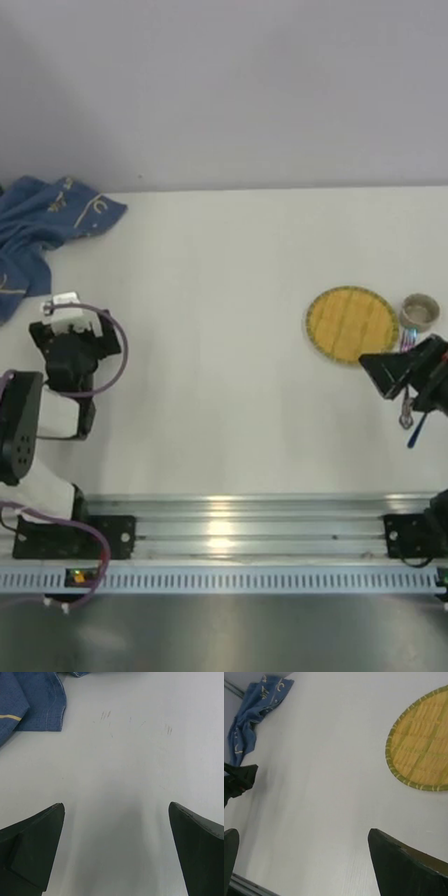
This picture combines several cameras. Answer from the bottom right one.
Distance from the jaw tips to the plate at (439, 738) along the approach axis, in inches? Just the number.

8.4

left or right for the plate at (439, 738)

right

